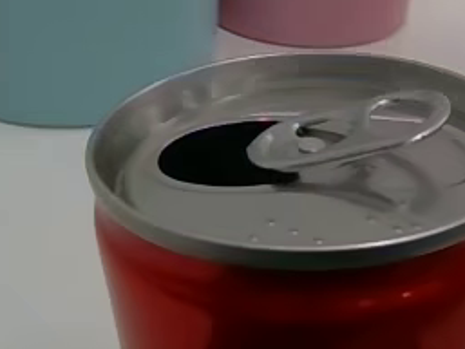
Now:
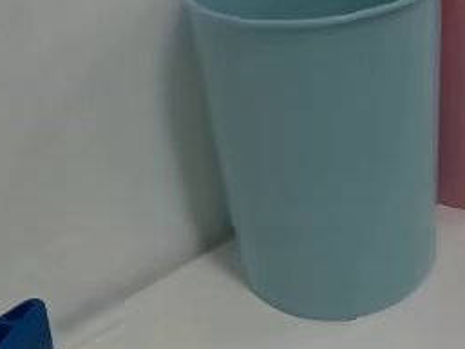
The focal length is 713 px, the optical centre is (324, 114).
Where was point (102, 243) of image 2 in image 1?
out of view
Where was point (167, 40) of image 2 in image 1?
out of view
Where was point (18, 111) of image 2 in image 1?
out of view
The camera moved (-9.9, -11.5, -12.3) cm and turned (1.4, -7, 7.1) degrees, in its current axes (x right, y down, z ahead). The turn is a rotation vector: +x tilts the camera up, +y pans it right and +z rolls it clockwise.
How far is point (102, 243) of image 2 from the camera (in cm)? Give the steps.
In image 1: out of view, so can't triangulate
Estimated depth ≈ 50.6 cm
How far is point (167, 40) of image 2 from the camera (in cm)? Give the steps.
In image 1: out of view, so can't triangulate
Estimated depth ≈ 48.5 cm
